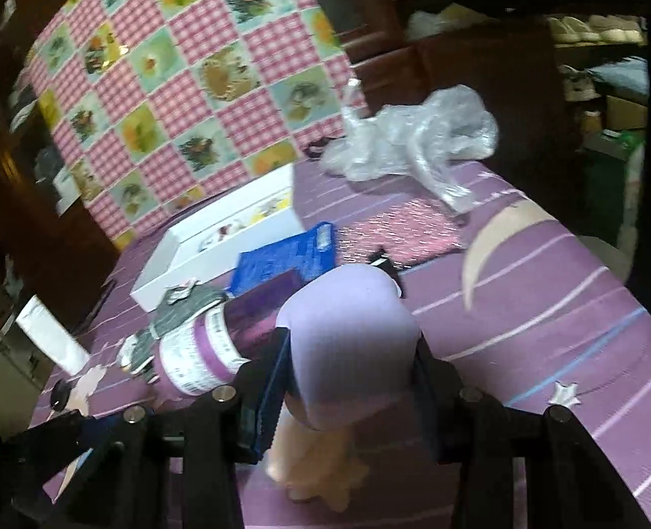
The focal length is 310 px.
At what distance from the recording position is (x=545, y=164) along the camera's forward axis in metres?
0.66

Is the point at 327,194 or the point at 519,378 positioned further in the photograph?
the point at 327,194

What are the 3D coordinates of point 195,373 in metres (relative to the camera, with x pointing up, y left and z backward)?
(-0.077, 0.093, -0.197)

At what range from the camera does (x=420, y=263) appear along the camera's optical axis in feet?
0.78

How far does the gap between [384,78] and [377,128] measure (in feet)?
1.13

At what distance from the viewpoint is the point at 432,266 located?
23.0 cm

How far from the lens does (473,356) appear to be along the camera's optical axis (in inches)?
6.28

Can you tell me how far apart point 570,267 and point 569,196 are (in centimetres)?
83.7

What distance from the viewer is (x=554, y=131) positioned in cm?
60.6

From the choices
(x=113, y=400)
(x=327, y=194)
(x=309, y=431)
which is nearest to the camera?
(x=309, y=431)

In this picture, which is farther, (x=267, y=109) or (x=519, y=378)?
(x=267, y=109)

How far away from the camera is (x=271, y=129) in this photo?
2.019 feet

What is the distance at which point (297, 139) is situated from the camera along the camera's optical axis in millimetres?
637

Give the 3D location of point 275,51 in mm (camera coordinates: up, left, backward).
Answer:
(418, 106, -502)

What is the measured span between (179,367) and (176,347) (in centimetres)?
1.5

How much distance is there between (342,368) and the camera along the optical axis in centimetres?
10.1

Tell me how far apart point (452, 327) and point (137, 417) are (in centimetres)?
17.6
